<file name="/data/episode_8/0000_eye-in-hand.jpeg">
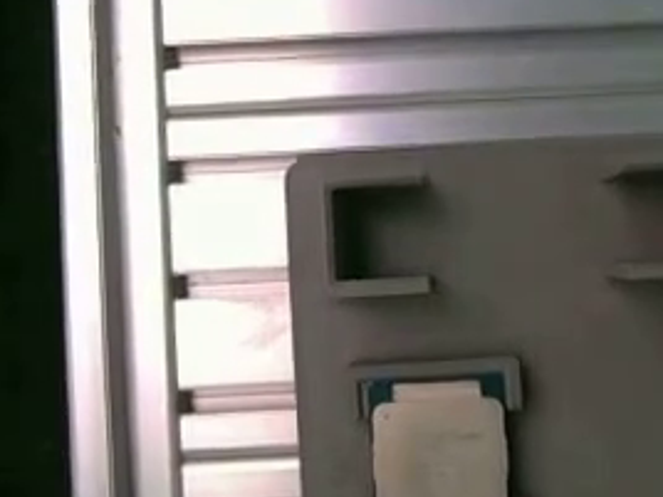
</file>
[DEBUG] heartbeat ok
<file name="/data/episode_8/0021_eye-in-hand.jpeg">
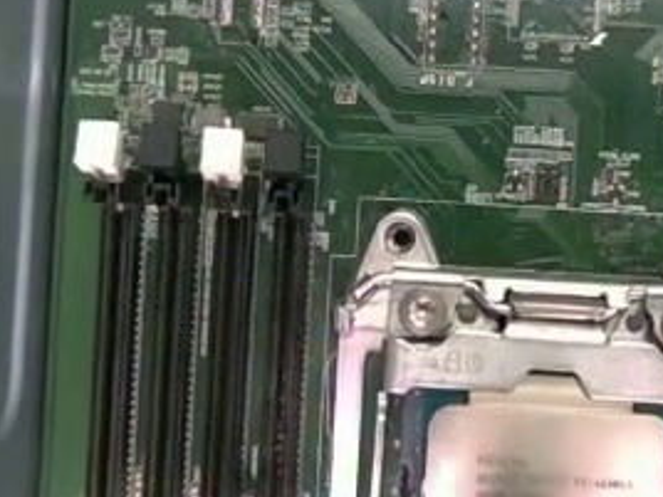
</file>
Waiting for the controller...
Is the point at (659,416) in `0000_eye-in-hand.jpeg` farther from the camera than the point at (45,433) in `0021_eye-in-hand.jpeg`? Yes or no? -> yes
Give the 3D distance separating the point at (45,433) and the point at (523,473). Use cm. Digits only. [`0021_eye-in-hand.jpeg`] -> 8.6
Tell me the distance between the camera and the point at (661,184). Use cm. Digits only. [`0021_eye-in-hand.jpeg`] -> 17.4
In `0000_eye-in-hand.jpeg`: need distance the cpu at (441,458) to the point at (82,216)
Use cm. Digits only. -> 14.8
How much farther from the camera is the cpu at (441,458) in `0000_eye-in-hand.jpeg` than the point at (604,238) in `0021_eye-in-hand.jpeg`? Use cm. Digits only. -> 14.2
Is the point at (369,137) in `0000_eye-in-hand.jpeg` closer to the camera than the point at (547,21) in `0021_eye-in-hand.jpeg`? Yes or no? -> no
